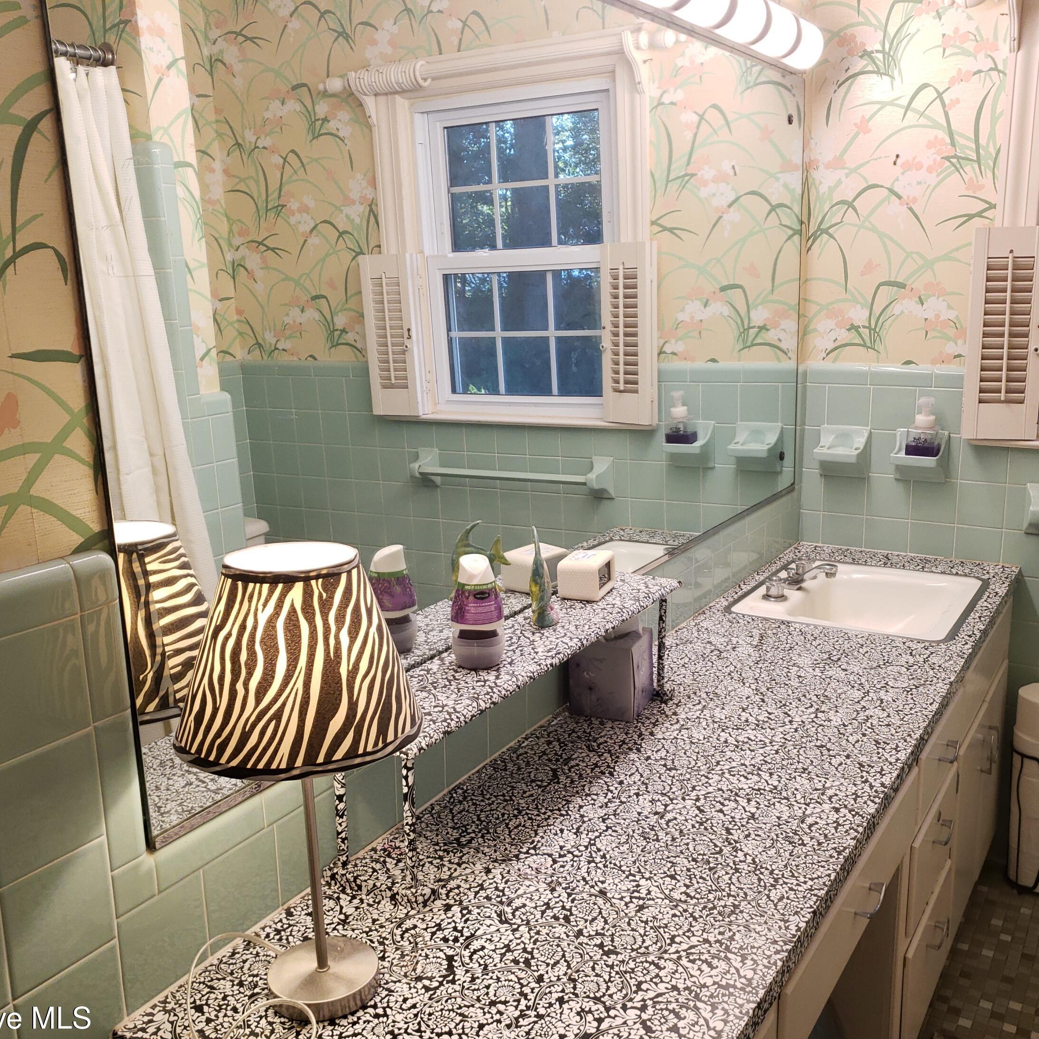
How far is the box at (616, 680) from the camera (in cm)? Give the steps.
Opposite edges: (632, 630), (632, 721)
True size: about 14.9 cm
Size in the image = 721 - 630 = 91 px
Focal length: about 1070 px
Depth = focal length * true size / size in the image = 1070 * 14.9 / 91 = 175.2 cm
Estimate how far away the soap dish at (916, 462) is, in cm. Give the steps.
Opposite edges: (889, 456), (948, 456)
True size: about 14.2 cm
Size in the image = 948 - 889 = 59 px
Depth = focal length * true size / size in the image = 1070 * 14.2 / 59 = 257.5 cm
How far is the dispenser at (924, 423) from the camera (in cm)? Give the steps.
Opposite edges: (929, 396), (921, 457)
True size: about 14.5 cm
Size in the image = sqrt((929 - 921)^2 + (457 - 396)^2) = 62 px
Depth = focal length * true size / size in the image = 1070 * 14.5 / 62 = 250.2 cm
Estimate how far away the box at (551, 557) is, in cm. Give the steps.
Opposite edges: (504, 552), (570, 552)
True size: about 10.3 cm
Size in the image = 570 - 504 = 66 px
Depth = focal length * true size / size in the image = 1070 * 10.3 / 66 = 167.0 cm
